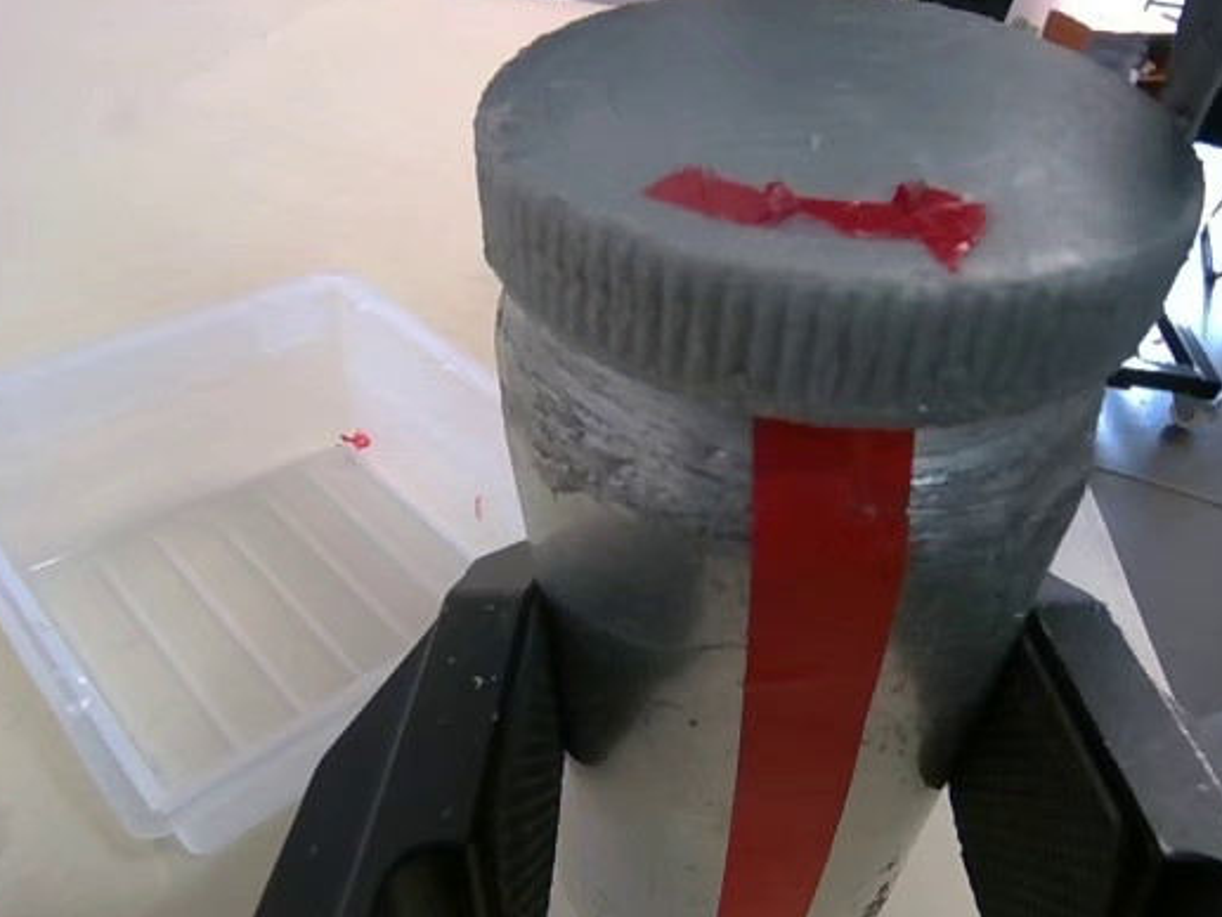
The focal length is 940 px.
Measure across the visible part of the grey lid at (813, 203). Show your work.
Real size ≈ 4.5 cm
Opposite edges: (479, 148), (1178, 264)
Size in the image = √((1178 - 479)² + (264 - 148)²) = 709 px
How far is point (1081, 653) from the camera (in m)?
0.071
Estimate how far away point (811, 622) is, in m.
0.063
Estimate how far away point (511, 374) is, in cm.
6.7
